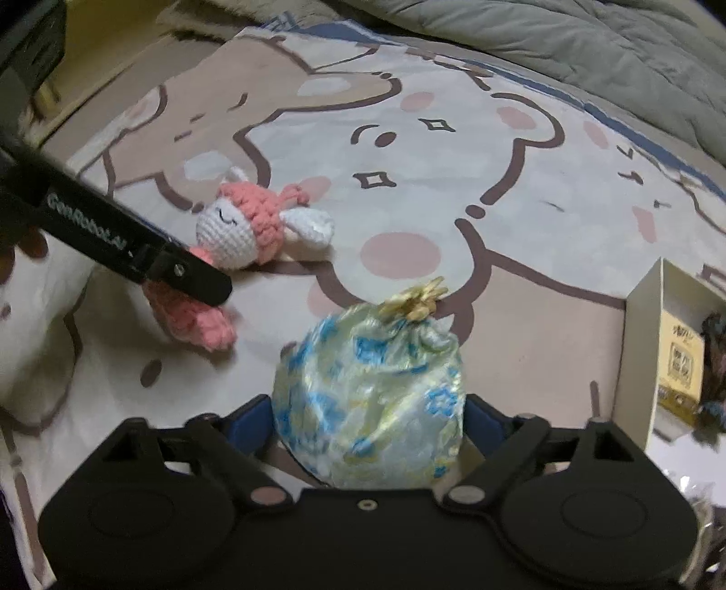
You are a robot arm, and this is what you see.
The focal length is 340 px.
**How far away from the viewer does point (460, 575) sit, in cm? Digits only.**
3.7

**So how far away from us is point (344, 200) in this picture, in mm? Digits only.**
238

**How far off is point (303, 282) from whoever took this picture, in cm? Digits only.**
20.3

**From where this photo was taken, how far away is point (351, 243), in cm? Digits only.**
21.8

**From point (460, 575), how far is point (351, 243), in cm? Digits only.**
20.1

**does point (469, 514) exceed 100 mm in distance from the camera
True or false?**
False

